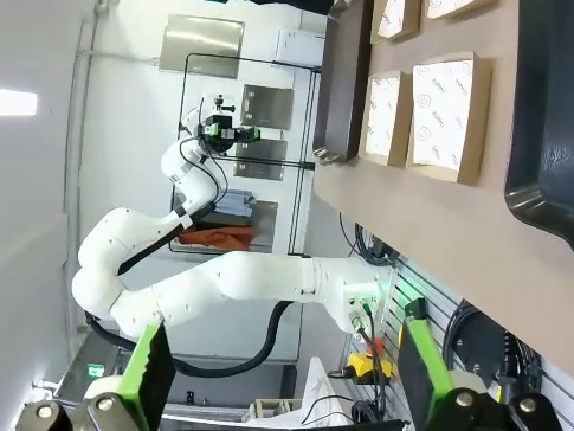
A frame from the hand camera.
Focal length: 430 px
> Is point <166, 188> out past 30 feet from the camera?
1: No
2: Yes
1
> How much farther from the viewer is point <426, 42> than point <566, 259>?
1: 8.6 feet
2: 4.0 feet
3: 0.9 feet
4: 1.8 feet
3
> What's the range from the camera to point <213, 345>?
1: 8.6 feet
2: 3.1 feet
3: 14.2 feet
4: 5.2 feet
3
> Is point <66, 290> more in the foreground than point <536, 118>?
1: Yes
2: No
2
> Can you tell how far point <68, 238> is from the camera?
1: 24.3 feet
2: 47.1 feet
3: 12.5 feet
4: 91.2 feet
3
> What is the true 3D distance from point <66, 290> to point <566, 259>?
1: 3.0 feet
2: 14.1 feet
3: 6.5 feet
2
